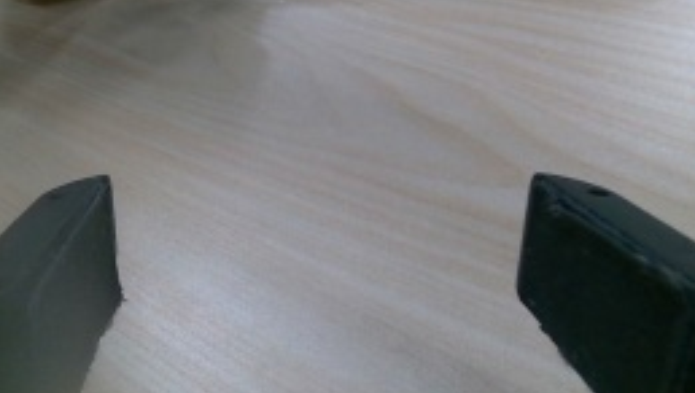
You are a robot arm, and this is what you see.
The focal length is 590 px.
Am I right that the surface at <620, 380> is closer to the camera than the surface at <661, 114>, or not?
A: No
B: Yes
B
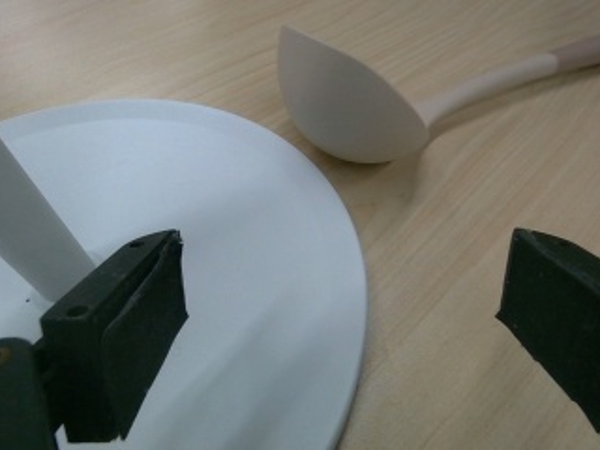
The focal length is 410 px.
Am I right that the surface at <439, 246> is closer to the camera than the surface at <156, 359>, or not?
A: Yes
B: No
B
